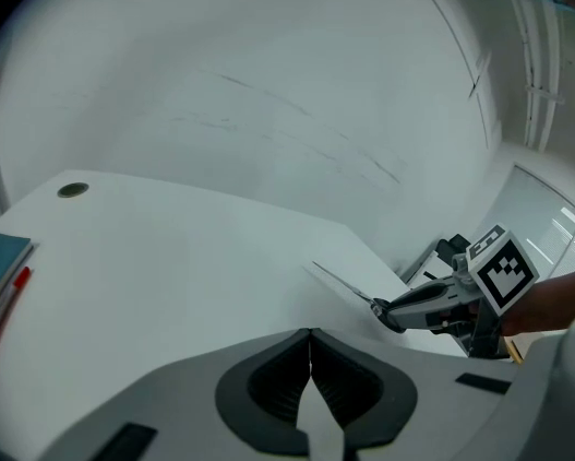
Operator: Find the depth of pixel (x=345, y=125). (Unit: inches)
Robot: 24.2
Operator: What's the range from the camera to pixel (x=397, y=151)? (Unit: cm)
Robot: 74.8
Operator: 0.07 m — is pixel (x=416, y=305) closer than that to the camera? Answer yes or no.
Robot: no
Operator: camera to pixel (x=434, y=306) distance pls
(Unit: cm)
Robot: 13.3
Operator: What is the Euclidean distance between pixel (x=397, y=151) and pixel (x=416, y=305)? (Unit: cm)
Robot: 91.0
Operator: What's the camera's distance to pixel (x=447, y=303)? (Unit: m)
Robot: 0.122
